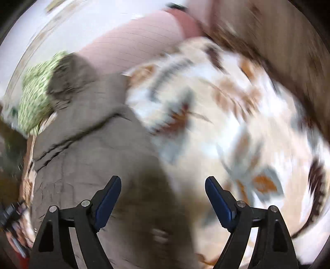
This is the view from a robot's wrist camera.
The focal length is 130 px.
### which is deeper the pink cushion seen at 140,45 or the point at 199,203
pink cushion seen at 140,45

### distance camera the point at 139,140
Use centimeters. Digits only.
22.3

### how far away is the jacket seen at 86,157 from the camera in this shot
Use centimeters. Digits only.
26.2

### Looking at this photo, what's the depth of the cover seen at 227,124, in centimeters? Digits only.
22.2

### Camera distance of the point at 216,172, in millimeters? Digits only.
185

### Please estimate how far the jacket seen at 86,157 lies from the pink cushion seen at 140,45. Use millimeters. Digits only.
500

